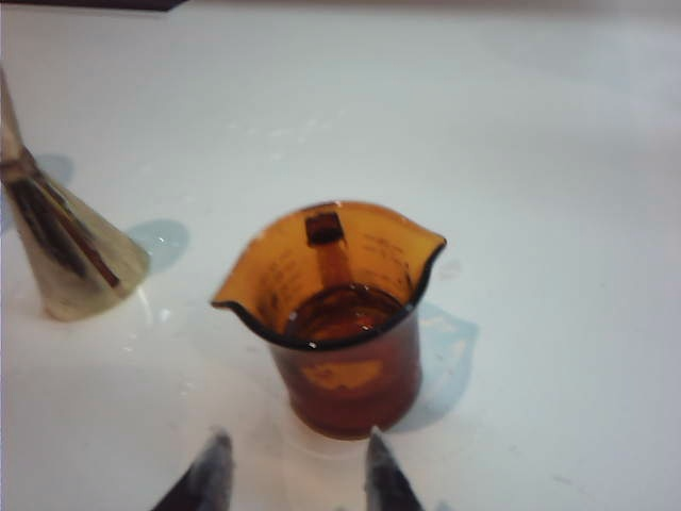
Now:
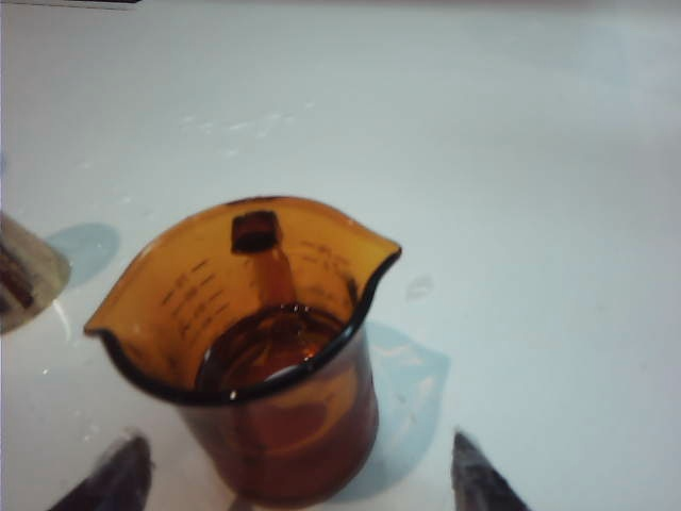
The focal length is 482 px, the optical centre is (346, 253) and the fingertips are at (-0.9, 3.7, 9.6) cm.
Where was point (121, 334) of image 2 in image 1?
[242, 304]
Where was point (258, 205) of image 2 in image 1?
[325, 209]
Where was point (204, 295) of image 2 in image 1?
[288, 277]
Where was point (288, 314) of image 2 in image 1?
[348, 292]
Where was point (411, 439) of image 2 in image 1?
[449, 387]
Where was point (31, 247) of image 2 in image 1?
[119, 240]
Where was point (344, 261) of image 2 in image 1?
[399, 250]
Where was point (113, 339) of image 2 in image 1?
[239, 306]
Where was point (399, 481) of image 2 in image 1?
[441, 418]
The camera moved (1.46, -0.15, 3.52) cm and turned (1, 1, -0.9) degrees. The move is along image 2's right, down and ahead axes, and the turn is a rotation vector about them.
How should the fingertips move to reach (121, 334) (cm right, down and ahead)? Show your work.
Same point in image 1: (242, 304)
Lens distortion: small
With the camera's turn undone = (242, 304) rotated by (-1, -1, 0.9) degrees = (232, 311)
Disparity in x = 232 - 121 = 111 px
Pixels from centre = 232 - 346 = -114 px
Depth = (focal length * move right - pixels from centre * move ahead) / disparity = (482 * 1.46 - (-114) * 3.52) / 111 = (703.72 - (-401.28)) / 111 = 1105 / 111 = 10.0 cm
Right of the camera = (x - centre x) * depth / focal length = (121 - 346) * 10.0 / 482 = -4.7 cm
Down from the camera = (y - centre y) * depth / focal length = (334 - 253) * 10.0 / 482 = 1.7 cm
Offset = (right, down, depth) - fingertips = (-4.7, 1.7, 10.0) - (-0.9, 3.7, 9.6) = (-3.8, -2.0, 0.4) cm
Would the fingertips close on that exact spot? maybe
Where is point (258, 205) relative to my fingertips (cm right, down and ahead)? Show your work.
Same point in image 1: (325, 209)
Lens distortion: small
With the camera's turn undone = (325, 209) rotated by (-1, -1, 0.9) degrees = (317, 217)
Disparity in x = 317 - 258 = 59 px
Pixels from centre = 317 - 346 = -29 px
Depth = (focal length * move right - pixels from centre * move ahead) / disparity = (482 * 1.46 - (-29) * 3.52) / 59 = (703.72 - (-102.08)) / 59 = 805.8 / 59 = 13.7 cm
Right of the camera = (x - centre x) * depth / focal length = (258 - 346) * 13.7 / 482 = -2.5 cm
Down from the camera = (y - centre y) * depth / focal length = (205 - 253) * 13.7 / 482 = -1.4 cm
Offset = (right, down, depth) - fingertips = (-2.5, -1.4, 13.7) - (-0.9, 3.7, 9.6) = (-1.6, -5.1, 4.1) cm
Would the fingertips close on that exact spot? no
